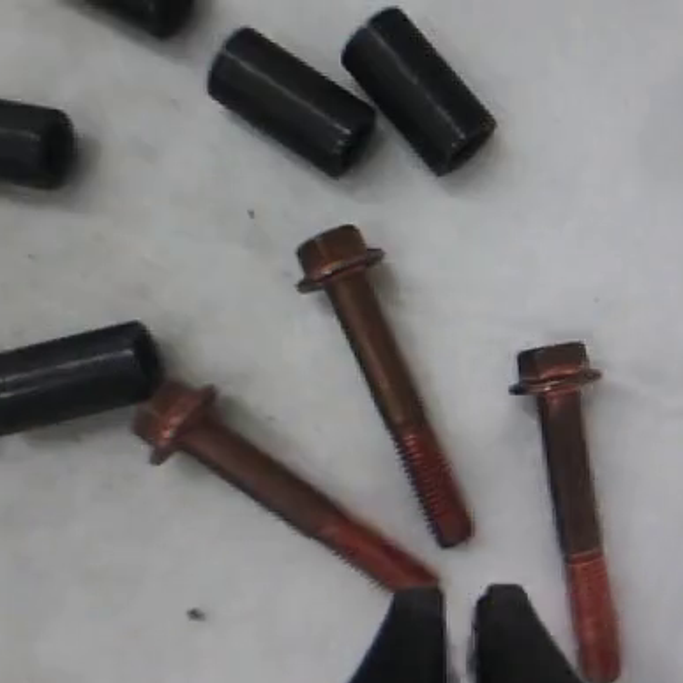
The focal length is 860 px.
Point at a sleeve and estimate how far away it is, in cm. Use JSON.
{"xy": [64, 373], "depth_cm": 17.9}
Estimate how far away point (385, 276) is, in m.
0.196
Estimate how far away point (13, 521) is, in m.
0.192
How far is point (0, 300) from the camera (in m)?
0.194
